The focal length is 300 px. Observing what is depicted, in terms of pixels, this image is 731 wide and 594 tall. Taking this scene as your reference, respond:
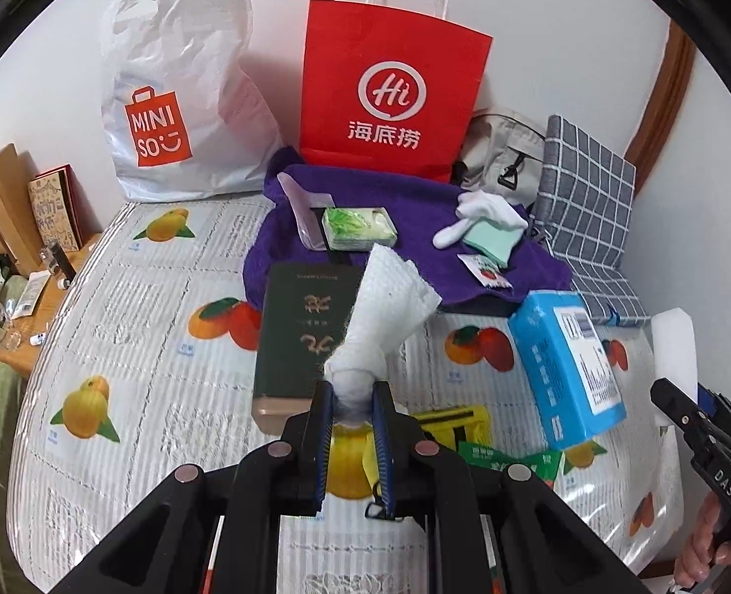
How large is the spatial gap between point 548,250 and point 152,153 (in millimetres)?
533

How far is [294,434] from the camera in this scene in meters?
0.08

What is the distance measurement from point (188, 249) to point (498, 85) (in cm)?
55.0

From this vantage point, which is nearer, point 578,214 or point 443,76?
point 443,76

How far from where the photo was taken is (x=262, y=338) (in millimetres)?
191

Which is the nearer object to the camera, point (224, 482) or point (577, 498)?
point (224, 482)

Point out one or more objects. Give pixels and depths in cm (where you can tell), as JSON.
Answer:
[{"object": "mint-green cloth", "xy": [491, 242], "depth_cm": 36.1}, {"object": "blue box", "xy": [568, 365], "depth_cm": 22.7}, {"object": "green tissue pack", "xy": [359, 229], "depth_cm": 32.5}, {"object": "purple towel", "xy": [405, 247], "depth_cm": 35.7}, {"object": "sponge", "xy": [674, 346]}, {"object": "crumpled white paper towel", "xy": [385, 306], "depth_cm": 13.8}]

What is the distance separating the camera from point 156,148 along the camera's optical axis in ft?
0.85

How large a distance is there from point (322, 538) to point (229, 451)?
0.10 meters

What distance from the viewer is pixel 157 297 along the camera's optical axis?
0.26 meters

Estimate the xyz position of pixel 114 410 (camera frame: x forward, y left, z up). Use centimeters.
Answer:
(18.0, 21.4, -9.5)

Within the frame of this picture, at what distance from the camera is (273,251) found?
0.903ft

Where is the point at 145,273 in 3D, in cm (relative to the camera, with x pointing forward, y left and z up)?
(27.3, 24.4, 3.0)

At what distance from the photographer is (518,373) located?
282 mm

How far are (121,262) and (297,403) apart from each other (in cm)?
29.1

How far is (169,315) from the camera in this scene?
0.25 m

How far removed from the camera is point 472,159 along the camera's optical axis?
16.57 inches

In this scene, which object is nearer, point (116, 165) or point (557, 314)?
point (557, 314)
